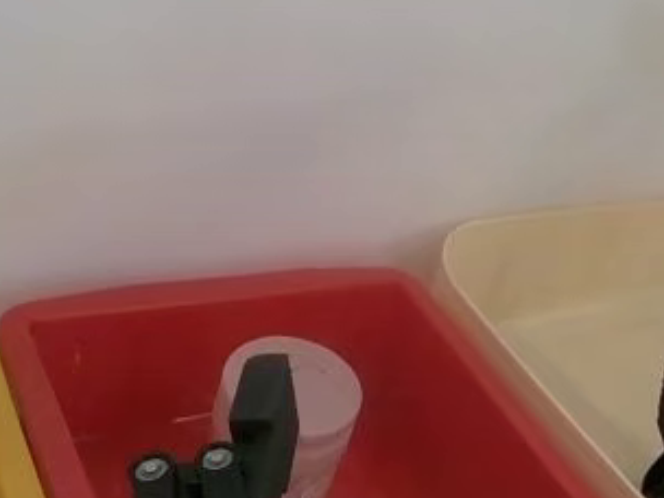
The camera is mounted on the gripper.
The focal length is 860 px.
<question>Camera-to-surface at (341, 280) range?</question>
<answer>approx. 40.9cm</answer>
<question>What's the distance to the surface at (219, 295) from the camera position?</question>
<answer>approx. 37.4cm</answer>
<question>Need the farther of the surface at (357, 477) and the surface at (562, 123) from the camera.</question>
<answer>the surface at (562, 123)</answer>
